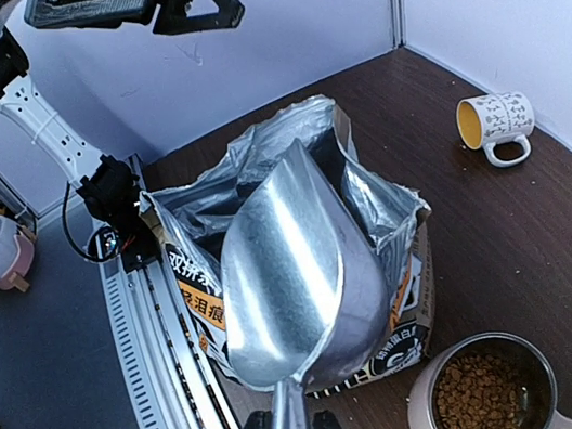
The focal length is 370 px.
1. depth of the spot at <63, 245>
64.6 centimetres.
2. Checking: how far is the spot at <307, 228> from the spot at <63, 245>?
69.4 centimetres.
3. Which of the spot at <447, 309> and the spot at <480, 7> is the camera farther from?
The spot at <480, 7>.
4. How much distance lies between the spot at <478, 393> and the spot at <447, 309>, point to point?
13.4 centimetres.
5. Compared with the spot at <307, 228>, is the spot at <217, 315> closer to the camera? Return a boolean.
False
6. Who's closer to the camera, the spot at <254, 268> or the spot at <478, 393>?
The spot at <254, 268>.
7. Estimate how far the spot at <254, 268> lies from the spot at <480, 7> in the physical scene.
75.7 centimetres.
